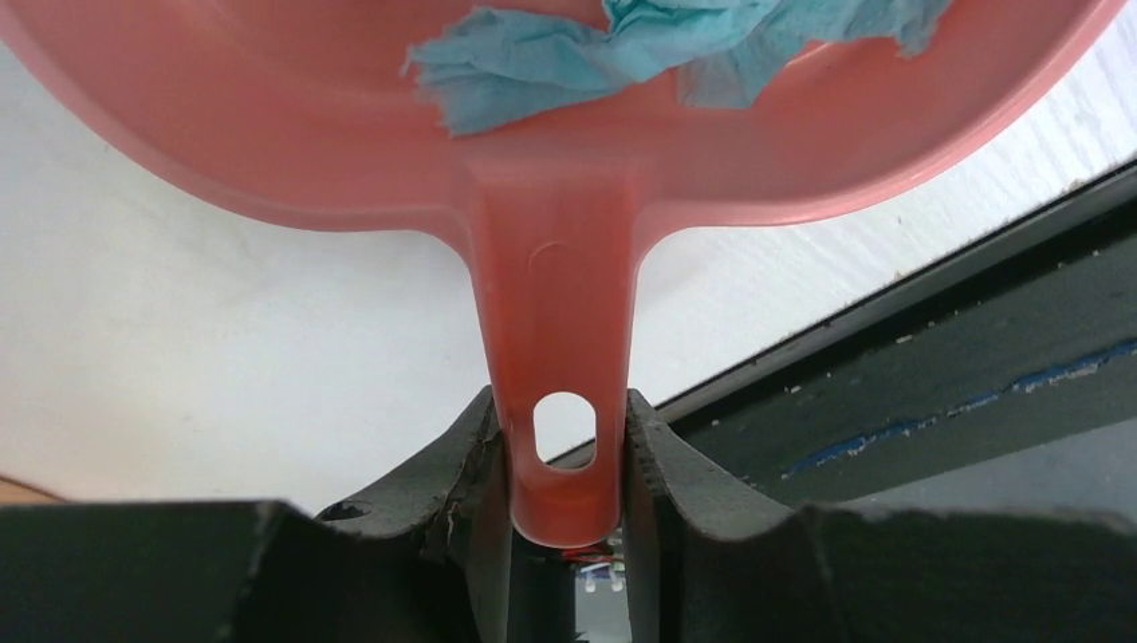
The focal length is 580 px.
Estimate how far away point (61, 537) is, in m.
0.03
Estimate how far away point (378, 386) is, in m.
0.22
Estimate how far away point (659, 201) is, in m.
0.10
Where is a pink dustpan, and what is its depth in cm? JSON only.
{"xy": [247, 93], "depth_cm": 9.9}
